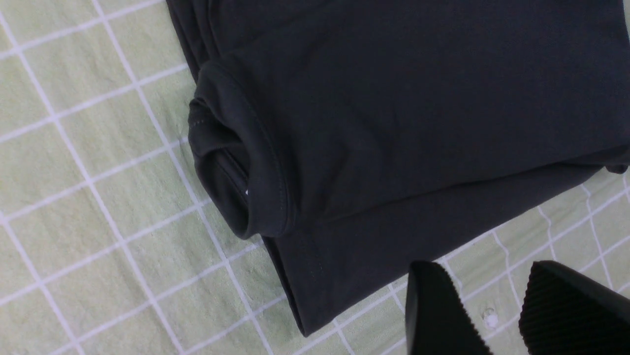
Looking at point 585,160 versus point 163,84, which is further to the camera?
point 585,160

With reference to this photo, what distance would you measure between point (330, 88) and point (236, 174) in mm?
77

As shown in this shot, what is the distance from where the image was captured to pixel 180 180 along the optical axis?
27.3cm

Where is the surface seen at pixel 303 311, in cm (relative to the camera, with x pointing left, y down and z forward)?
(0.8, 8.1, 28.2)

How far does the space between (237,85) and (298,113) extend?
40mm

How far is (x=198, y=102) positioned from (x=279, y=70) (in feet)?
0.167

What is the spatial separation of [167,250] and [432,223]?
0.571 ft

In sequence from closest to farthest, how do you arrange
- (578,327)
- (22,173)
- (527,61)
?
(578,327) < (22,173) < (527,61)

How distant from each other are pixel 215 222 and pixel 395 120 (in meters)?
0.130

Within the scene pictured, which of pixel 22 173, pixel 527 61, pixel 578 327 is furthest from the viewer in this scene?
pixel 527 61

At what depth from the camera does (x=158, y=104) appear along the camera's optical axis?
0.877 feet

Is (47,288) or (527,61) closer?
(47,288)

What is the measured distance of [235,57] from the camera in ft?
0.822

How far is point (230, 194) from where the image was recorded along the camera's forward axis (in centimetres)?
27.2

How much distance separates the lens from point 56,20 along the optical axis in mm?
248

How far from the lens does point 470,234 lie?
1.064ft

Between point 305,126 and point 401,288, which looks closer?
point 305,126

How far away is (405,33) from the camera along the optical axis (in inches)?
11.19

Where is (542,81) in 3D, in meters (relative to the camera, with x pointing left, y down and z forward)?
(-0.158, -0.071, 0.312)

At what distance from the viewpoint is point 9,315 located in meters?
0.248

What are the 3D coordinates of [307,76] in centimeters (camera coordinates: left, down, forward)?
(0.5, -6.3, 26.5)

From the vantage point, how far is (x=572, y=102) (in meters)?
0.314
